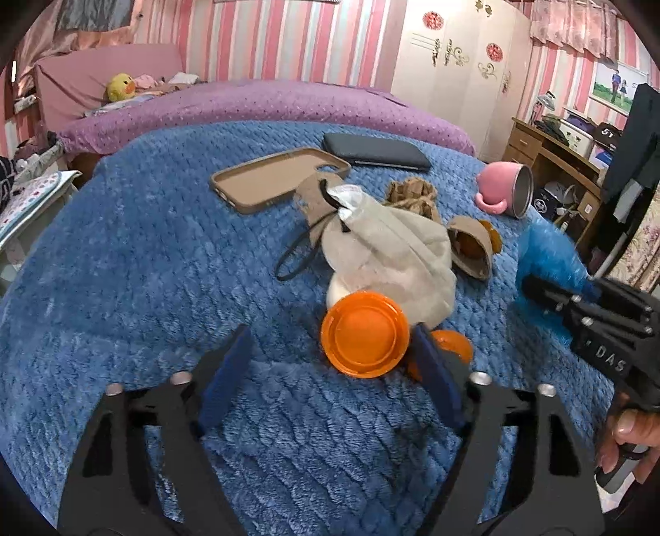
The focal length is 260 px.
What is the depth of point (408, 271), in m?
0.125
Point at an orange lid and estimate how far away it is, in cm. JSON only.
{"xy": [365, 334], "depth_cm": 11.2}
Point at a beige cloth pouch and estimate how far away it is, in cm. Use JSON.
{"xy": [392, 256], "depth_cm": 12.4}
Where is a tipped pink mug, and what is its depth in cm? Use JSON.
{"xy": [505, 190], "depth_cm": 25.8}
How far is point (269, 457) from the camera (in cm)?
8.0
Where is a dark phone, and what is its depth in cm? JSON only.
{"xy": [375, 151], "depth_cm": 31.7}
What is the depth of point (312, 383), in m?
0.107
